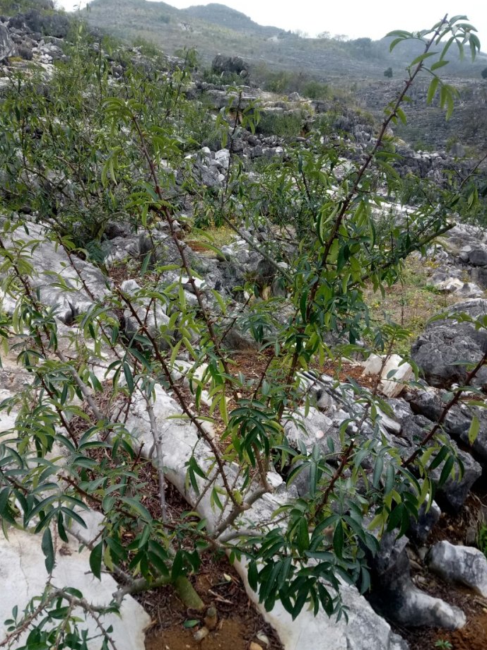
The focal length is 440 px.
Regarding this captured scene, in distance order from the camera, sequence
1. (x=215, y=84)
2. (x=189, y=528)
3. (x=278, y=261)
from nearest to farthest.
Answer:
(x=189, y=528)
(x=278, y=261)
(x=215, y=84)

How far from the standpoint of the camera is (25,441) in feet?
4.42

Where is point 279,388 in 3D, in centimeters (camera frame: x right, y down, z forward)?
(12, 21, 143)

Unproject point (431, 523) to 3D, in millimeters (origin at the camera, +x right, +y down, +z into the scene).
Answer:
(1326, 1400, 3101)

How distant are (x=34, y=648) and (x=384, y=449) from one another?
1047 mm

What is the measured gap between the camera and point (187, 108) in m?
5.04

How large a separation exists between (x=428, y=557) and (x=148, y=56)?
7302mm

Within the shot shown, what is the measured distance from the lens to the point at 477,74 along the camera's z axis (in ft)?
192

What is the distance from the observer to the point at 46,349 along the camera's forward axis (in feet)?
8.60

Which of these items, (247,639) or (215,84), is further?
(215,84)

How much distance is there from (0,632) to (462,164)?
25586 millimetres

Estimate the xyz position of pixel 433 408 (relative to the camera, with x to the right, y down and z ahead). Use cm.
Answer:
(170, 75, 396)

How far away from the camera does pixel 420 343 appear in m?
5.36

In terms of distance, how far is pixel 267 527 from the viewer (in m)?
1.90

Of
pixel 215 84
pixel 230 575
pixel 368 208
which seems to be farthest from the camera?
pixel 215 84

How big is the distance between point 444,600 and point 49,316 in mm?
2880

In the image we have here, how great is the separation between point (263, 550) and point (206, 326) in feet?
2.52

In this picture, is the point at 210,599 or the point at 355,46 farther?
the point at 355,46

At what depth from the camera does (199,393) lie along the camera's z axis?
1.43m

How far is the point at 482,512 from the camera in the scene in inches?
139

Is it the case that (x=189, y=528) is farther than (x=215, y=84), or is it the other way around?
(x=215, y=84)

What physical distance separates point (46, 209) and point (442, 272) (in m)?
8.00

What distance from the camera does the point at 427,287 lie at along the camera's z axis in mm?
8264
